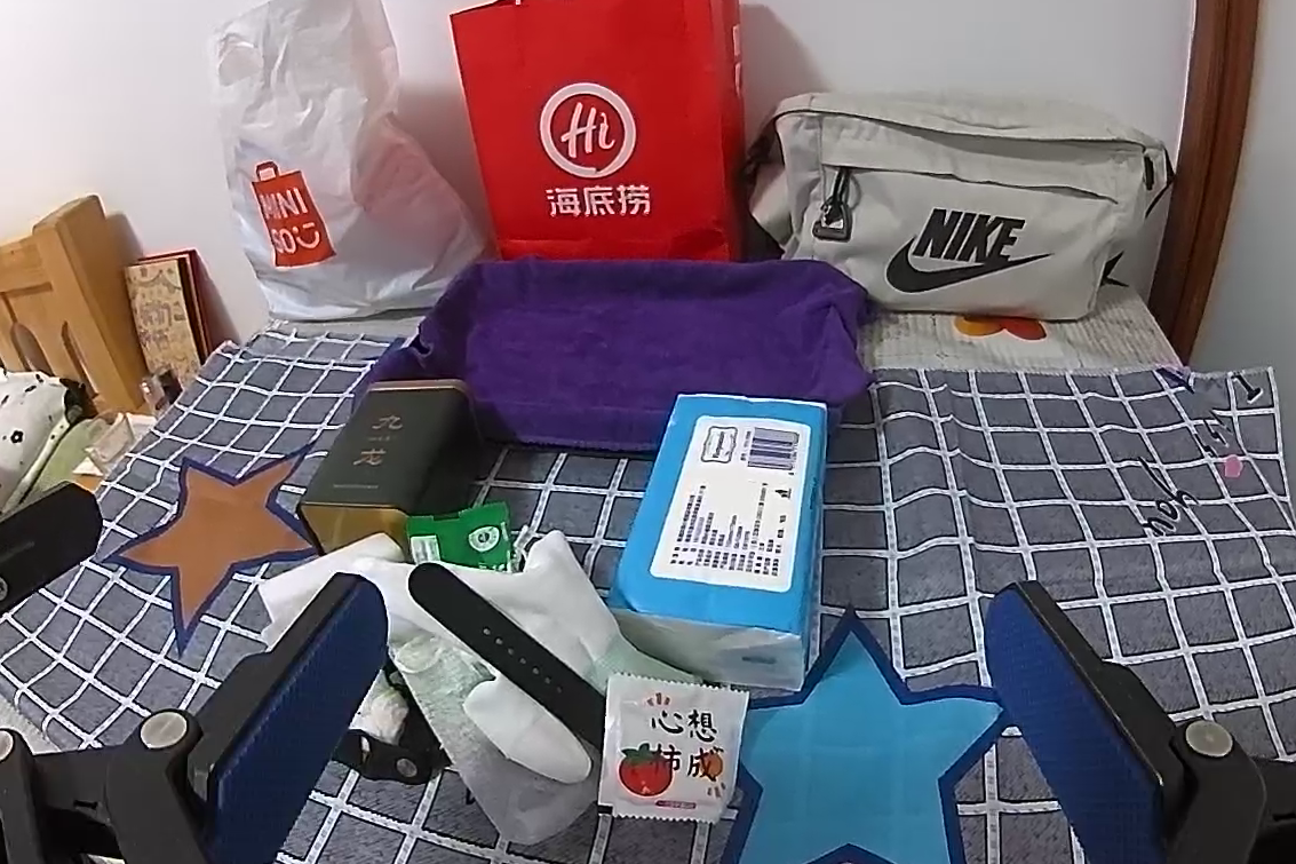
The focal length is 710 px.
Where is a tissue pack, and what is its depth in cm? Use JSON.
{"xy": [731, 517], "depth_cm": 33.8}
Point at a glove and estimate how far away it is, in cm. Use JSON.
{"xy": [548, 632], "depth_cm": 27.6}
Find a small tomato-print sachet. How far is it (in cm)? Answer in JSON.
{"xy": [670, 758], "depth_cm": 26.1}
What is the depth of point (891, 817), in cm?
25.0
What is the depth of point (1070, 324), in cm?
57.0
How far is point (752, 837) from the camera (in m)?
0.255
